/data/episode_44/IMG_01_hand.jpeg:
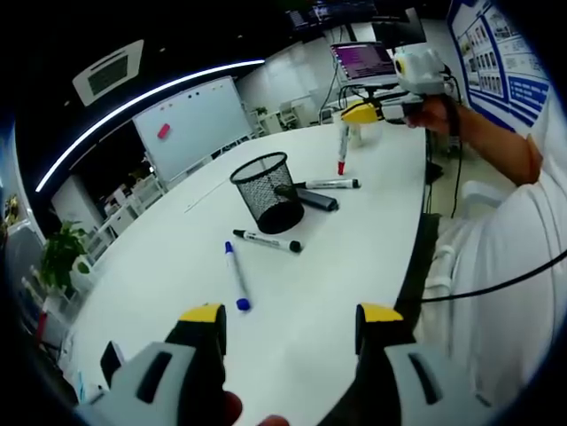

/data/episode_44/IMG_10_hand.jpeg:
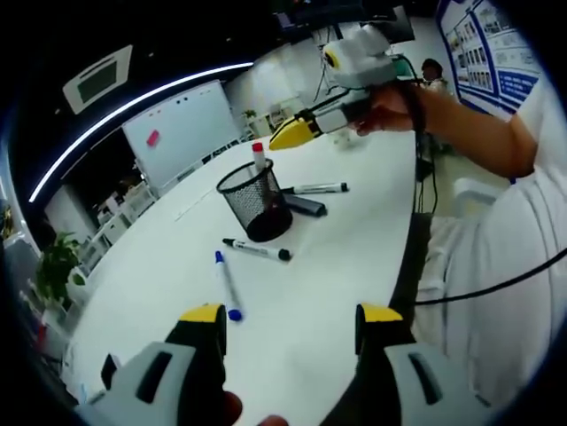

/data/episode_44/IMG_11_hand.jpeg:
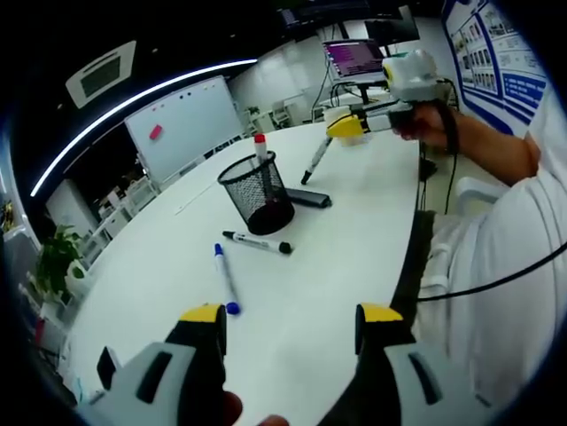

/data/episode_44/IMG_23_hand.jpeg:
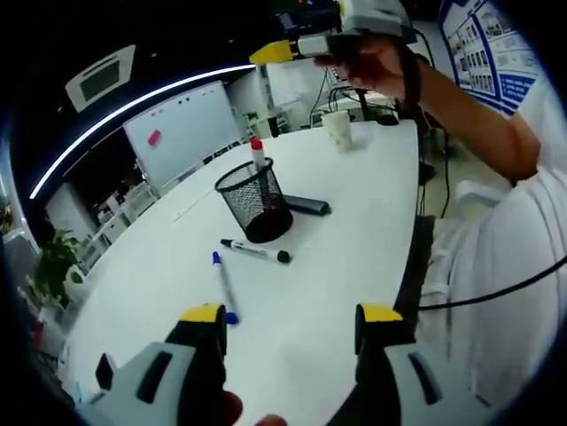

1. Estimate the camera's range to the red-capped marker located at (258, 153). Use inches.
8.4 inches.
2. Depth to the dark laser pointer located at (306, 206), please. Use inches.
11.3 inches.
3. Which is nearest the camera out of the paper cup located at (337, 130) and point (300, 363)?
Point (300, 363).
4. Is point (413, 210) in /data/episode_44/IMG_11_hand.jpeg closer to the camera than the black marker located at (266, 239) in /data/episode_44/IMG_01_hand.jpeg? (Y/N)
Y.
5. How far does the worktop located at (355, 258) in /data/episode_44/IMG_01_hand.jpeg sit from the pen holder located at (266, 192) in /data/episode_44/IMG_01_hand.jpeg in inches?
5.4 inches.
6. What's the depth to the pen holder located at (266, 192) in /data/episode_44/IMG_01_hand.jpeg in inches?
9.5 inches.
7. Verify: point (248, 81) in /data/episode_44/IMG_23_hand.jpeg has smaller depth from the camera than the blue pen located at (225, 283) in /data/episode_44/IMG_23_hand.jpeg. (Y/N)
N.
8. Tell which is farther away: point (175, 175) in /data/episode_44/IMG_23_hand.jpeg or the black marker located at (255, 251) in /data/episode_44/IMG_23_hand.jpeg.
Point (175, 175) in /data/episode_44/IMG_23_hand.jpeg.
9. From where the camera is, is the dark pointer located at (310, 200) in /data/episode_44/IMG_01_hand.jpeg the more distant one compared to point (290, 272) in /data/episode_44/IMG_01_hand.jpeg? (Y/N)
Y.
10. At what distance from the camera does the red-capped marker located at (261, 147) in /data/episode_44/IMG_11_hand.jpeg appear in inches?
8.5 inches.
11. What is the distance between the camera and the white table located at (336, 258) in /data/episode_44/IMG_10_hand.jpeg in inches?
8.3 inches.
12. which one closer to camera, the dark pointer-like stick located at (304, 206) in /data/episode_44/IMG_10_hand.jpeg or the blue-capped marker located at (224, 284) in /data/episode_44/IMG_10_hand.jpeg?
The blue-capped marker.
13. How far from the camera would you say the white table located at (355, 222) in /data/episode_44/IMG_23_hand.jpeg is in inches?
9.4 inches.
